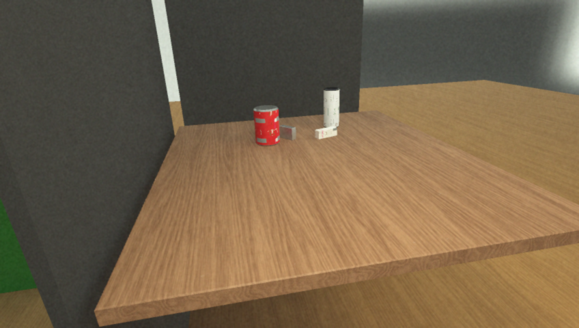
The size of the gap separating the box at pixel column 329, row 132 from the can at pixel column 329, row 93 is 6.4 cm.
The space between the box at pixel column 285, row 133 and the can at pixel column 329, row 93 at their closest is 15.8 cm.
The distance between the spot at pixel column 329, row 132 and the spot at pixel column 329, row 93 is 14.7 cm.
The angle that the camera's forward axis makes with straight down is 68 deg.
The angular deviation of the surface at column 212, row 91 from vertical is 0 deg.
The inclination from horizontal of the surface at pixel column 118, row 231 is 90 deg.
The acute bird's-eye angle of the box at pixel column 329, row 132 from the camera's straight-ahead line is 61 deg.
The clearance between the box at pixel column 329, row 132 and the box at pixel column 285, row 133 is 6.1 cm.
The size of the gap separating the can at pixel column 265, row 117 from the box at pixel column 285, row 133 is 2.6 cm.
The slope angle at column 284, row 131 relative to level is 90 deg.
